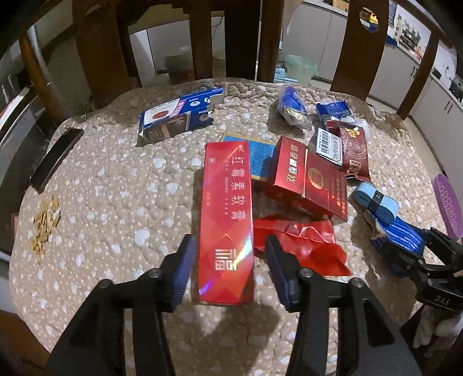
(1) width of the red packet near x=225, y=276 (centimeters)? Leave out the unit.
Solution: 3.8
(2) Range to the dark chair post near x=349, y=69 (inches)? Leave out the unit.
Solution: 8.4
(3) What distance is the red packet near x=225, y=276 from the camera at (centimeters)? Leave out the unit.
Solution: 11.1
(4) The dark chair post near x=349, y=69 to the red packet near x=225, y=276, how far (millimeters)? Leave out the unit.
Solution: 373
